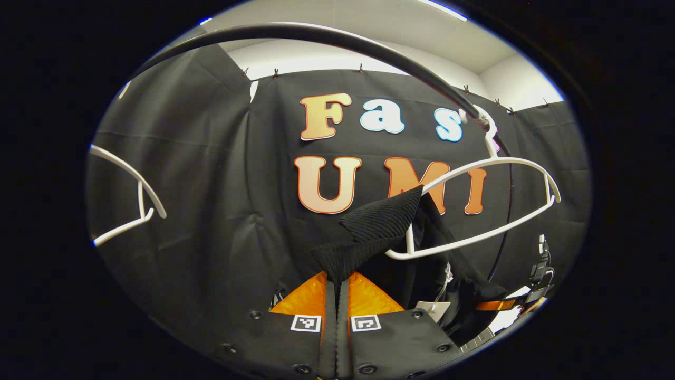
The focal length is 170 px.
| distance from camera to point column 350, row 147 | 86.1 cm |
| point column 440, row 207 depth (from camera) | 84.4 cm |
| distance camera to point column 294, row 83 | 89.0 cm |
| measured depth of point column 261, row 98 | 88.0 cm |
